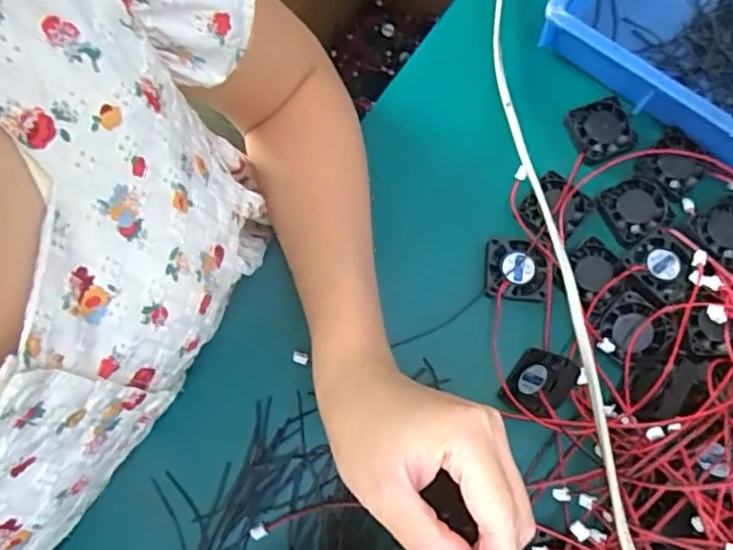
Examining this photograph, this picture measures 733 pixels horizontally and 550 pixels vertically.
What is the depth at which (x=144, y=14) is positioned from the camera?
24.9 cm

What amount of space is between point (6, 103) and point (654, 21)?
433 millimetres

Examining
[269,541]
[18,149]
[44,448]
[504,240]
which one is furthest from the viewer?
[504,240]

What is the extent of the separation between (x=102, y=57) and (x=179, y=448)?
0.808ft

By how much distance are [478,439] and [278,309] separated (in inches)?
7.04

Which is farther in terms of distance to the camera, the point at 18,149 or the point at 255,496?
the point at 255,496

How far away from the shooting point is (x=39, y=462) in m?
0.26

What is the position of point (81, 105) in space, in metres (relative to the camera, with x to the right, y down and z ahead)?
(-0.103, -0.061, 0.225)

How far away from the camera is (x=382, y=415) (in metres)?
0.28

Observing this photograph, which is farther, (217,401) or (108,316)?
(217,401)

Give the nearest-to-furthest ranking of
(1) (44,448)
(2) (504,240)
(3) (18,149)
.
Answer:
(3) (18,149) → (1) (44,448) → (2) (504,240)

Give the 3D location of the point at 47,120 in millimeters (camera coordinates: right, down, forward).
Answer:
(-111, -54, 218)

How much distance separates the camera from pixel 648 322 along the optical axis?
15.09 inches

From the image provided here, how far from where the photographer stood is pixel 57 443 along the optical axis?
0.26 metres

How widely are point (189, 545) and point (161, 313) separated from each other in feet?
0.56

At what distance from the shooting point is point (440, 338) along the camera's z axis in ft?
1.34

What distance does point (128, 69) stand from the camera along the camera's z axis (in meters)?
0.24

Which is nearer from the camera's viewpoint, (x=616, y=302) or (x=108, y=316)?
(x=108, y=316)

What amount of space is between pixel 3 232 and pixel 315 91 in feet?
0.69

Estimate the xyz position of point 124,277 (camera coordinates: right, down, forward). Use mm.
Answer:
(-100, 1, 258)

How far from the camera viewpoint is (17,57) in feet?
0.67

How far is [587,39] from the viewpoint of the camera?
412 millimetres
